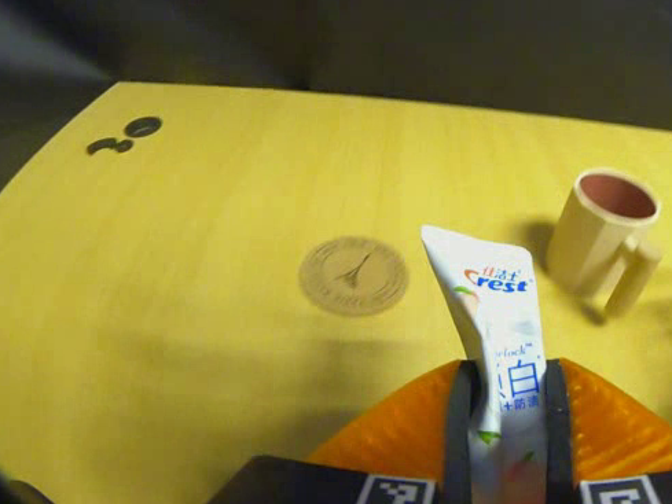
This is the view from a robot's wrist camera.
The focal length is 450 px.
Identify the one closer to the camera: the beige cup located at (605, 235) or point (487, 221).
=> The beige cup located at (605, 235).
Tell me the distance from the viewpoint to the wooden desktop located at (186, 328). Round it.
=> 0.34 metres.
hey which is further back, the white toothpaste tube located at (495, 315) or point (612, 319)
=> Point (612, 319).
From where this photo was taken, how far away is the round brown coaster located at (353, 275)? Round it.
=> 0.37 metres.
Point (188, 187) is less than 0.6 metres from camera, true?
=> Yes.
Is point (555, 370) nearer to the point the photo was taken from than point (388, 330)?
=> Yes.
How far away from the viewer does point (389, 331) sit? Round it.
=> 0.33 metres.
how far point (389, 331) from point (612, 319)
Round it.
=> 0.18 metres.
